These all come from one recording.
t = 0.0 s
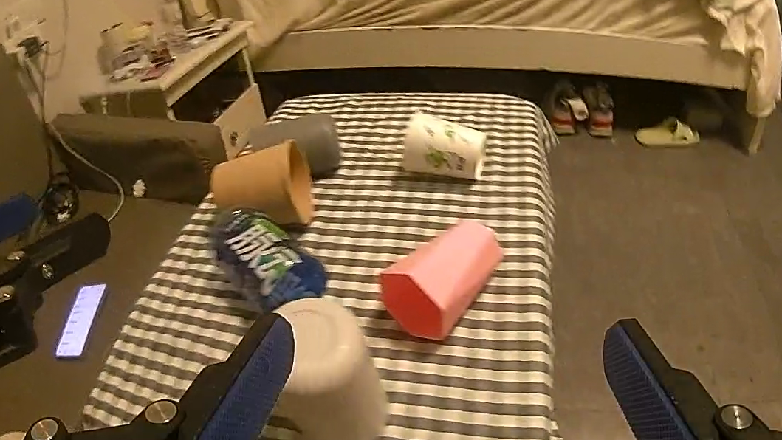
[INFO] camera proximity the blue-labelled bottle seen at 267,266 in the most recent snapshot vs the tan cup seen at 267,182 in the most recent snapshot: The blue-labelled bottle.
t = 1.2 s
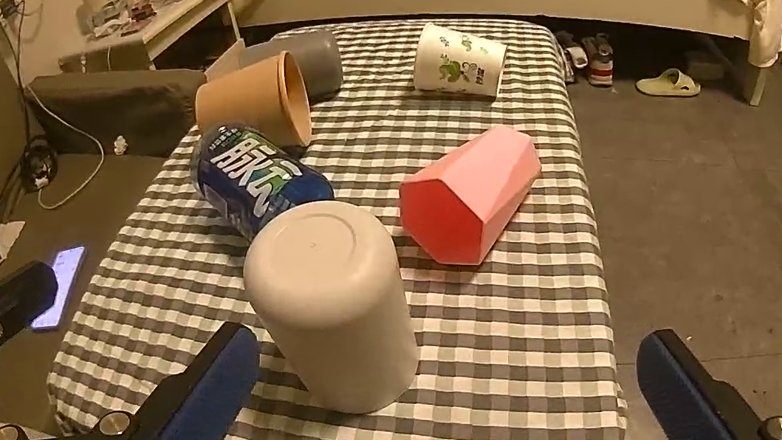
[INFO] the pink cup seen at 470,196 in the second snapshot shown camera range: 25.6cm.
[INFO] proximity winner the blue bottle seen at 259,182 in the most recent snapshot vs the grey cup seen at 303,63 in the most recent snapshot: The blue bottle.
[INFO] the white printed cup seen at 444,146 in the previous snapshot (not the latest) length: 8.6cm.
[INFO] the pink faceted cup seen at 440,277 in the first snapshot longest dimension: 10.4cm.
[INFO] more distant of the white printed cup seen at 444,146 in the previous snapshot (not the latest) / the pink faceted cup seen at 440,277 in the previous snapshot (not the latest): The white printed cup.
